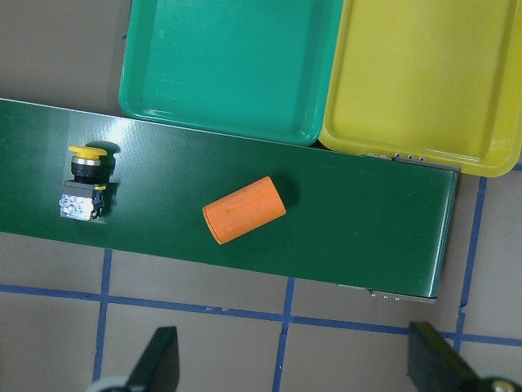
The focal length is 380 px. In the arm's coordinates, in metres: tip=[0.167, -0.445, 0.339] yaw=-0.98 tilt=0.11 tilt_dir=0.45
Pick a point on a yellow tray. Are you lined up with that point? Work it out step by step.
Yellow tray: pixel (426, 81)
Where the gripper would land: (270, 246)
Gap right in the image ≈ 0.209 m
Gap up in the image ≈ 0.200 m
Image right, in the arm's axes = (cos(yaw), sin(yaw)) = (cos(-0.98), sin(-0.98)) = (0.557, -0.830)
Image up, in the arm's axes = (-sin(yaw), cos(yaw)) = (0.830, 0.557)
Move = gap right × image right + gap up × image up = 0.209 × (0.557, -0.830) + 0.200 × (0.830, 0.557) = (0.282, -0.062) m
New position = tip + move = (0.167, -0.445) + (0.282, -0.062) = (0.449, -0.507) m
Distance to move = √(0.282² + (-0.062)²) = 0.289 m
Lined up (within 0.02 m)? 0.289 ≥ 0.02, so no
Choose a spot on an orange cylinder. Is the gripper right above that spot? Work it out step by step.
Orange cylinder: pixel (253, 206)
Where the gripper would land: (270, 246)
Gap right in the image ≈ -0.018 m
Gap up in the image ≈ 0.047 m
Image right, in the arm's axes = (cos(yaw), sin(yaw)) = (cos(-0.98), sin(-0.98)) = (0.557, -0.830)
Image up, in the arm's axes = (-sin(yaw), cos(yaw)) = (0.830, 0.557)
Move = gap right × image right + gap up × image up = -0.018 × (0.557, -0.830) + 0.047 × (0.830, 0.557) = (0.029, 0.041) m
New position = tip + move = (0.167, -0.445) + (0.029, 0.041) = (0.196, -0.404) m
Distance to move = √(0.029² + 0.041²) = 0.050 m
Lined up (within 0.02 m)? 0.050 ≥ 0.02, so no
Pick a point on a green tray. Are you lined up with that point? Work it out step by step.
Green tray: pixel (232, 67)
Where the gripper would land: (270, 246)
Gap right in the image ≈ -0.041 m
Gap up in the image ≈ 0.223 m
Image right, in the arm's axes = (cos(yaw), sin(yaw)) = (cos(-0.98), sin(-0.98)) = (0.557, -0.830)
Image up, in the arm's axes = (-sin(yaw), cos(yaw)) = (0.830, 0.557)
Move = gap right × image right + gap up × image up = -0.041 × (0.557, -0.830) + 0.223 × (0.830, 0.557) = (0.162, 0.158) m
New position = tip + move = (0.167, -0.445) + (0.162, 0.158) = (0.329, -0.287) m
Distance to move = √(0.162² + 0.158²) = 0.226 m
Lined up (within 0.02 m)? 0.226 ≥ 0.02, so no
